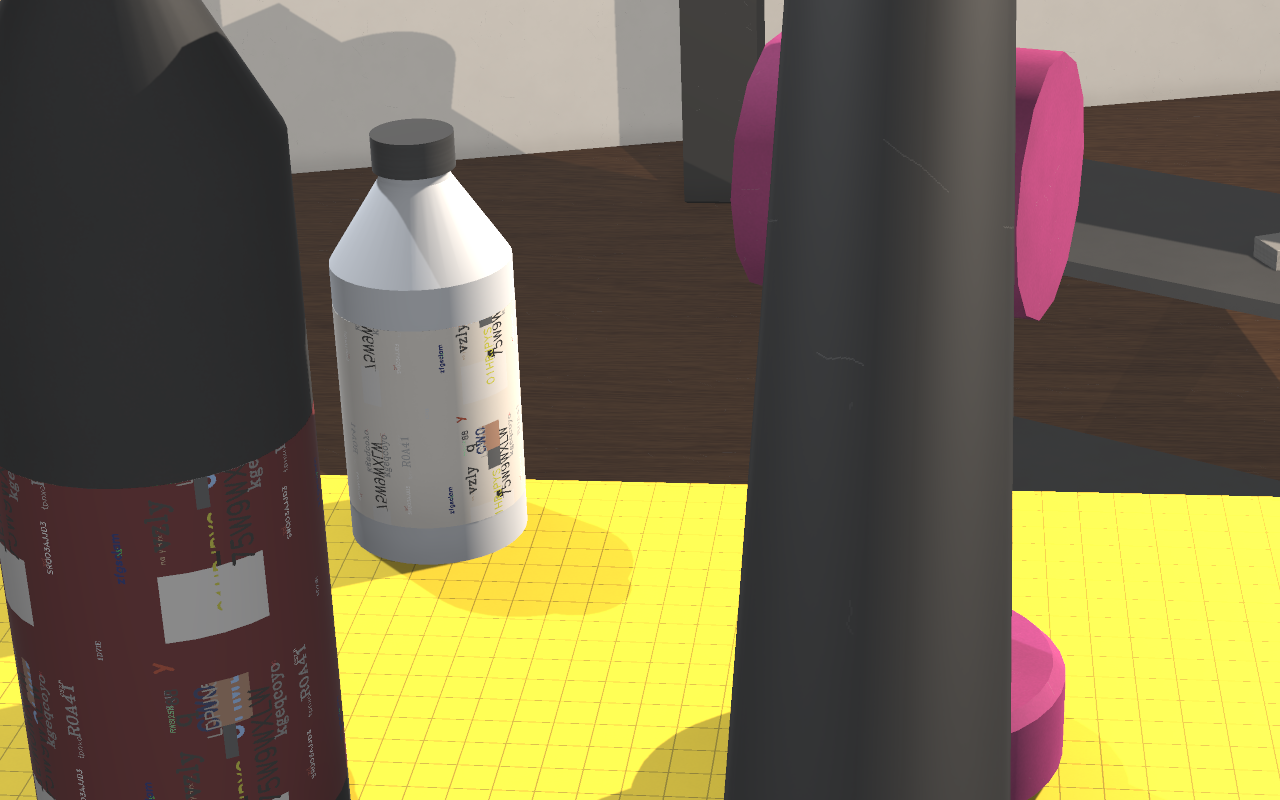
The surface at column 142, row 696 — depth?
66 cm.
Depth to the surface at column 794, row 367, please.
55 cm.
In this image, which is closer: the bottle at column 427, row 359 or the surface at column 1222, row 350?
The bottle at column 427, row 359.
